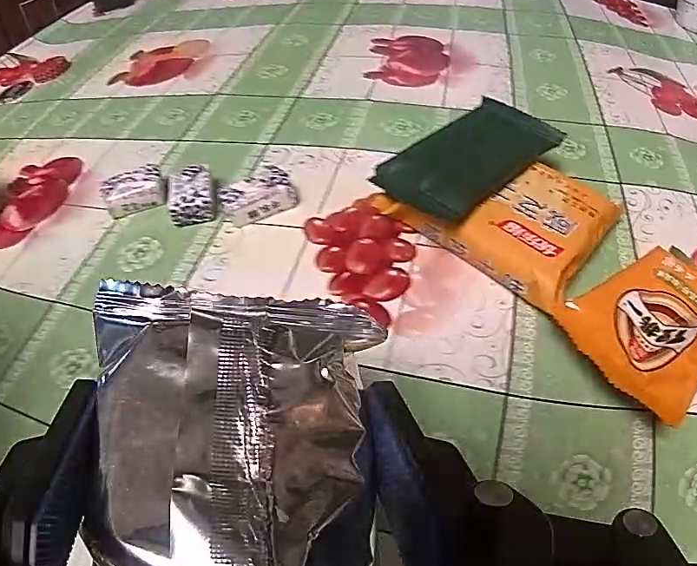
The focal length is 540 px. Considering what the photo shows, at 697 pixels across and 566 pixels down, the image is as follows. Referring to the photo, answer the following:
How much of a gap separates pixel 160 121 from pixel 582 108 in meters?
0.28

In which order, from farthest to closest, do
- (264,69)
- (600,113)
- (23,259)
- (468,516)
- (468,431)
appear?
(264,69)
(600,113)
(23,259)
(468,431)
(468,516)

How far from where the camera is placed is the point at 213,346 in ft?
0.36

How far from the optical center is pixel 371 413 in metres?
0.11

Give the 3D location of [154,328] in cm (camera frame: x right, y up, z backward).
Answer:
(-4.2, -1.0, -11.0)

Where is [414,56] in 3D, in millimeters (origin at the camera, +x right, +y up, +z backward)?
(55, 165, -373)

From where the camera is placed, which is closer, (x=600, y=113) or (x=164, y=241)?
(x=164, y=241)

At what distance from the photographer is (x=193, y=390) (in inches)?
4.02

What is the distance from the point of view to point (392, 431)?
3.93 inches

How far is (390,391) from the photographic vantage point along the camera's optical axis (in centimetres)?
11.4

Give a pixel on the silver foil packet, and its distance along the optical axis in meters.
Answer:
[226, 436], 0.097 meters

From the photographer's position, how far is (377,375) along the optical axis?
0.19m

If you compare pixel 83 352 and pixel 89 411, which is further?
pixel 83 352

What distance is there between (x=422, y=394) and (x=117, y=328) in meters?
0.11

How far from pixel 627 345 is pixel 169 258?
0.20 m

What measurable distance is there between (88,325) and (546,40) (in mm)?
393

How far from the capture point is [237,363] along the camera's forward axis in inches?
4.25

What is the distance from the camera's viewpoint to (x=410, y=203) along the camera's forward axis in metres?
0.23
